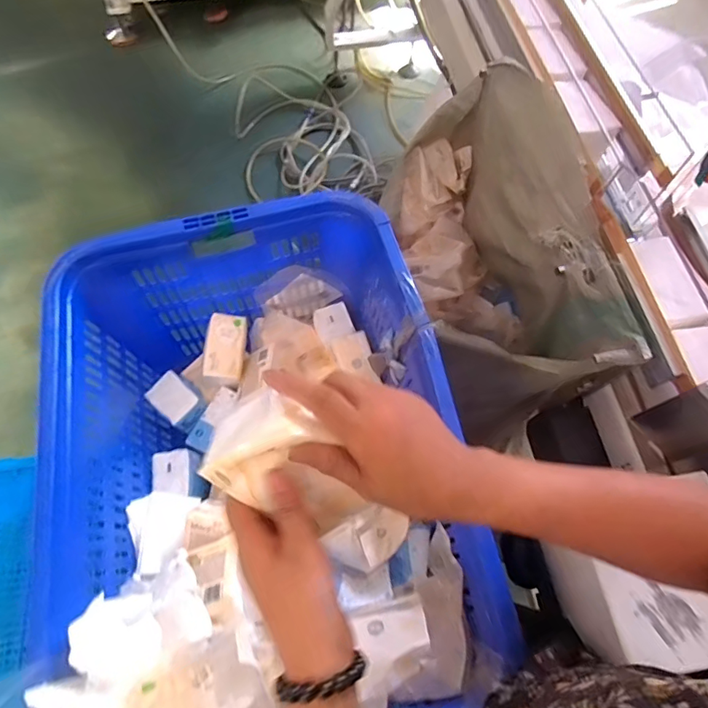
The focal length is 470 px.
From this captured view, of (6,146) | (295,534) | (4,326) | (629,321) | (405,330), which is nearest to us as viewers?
(295,534)

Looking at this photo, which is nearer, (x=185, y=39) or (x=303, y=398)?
(x=303, y=398)

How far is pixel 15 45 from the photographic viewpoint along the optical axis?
2074mm

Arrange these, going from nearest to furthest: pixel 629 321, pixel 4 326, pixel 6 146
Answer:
pixel 629 321 → pixel 4 326 → pixel 6 146

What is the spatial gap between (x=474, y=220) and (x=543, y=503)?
70.9cm

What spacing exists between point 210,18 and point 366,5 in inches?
28.28

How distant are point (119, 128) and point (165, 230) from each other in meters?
1.600

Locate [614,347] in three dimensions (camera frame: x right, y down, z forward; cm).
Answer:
(31.8, -0.8, 57.4)

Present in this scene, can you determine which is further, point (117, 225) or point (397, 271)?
point (117, 225)

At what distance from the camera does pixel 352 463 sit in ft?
1.051

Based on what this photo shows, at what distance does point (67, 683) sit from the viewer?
471 millimetres

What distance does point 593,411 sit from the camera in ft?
2.173

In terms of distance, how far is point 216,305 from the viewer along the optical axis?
862 millimetres

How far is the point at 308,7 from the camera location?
2.110 meters

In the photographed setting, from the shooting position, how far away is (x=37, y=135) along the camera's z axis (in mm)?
1940

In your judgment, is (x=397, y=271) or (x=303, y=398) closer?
(x=303, y=398)

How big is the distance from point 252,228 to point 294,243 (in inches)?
3.16

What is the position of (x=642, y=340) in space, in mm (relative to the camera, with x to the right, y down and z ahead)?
(337, -15, 549)

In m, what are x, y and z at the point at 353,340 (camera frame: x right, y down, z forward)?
(-0.002, -0.024, 0.846)

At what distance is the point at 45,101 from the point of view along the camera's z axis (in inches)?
79.13

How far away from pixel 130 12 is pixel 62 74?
0.403 m

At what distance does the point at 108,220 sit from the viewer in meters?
1.747

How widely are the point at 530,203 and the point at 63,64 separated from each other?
92.34 inches
